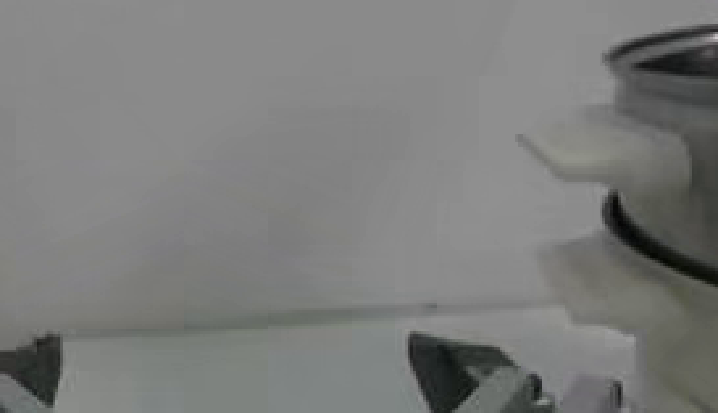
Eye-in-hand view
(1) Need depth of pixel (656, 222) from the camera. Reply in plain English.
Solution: The camera's distance to pixel (656, 222) comes out to 36.5 centimetres.
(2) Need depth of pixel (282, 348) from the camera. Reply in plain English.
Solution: The camera's distance to pixel (282, 348) comes out to 66.4 centimetres.
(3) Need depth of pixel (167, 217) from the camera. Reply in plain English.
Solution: The camera's distance to pixel (167, 217) comes out to 69.1 centimetres.
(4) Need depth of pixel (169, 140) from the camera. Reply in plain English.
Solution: The camera's distance to pixel (169, 140) comes out to 67.6 centimetres.
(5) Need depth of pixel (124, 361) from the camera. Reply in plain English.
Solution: The camera's distance to pixel (124, 361) comes out to 65.3 centimetres.
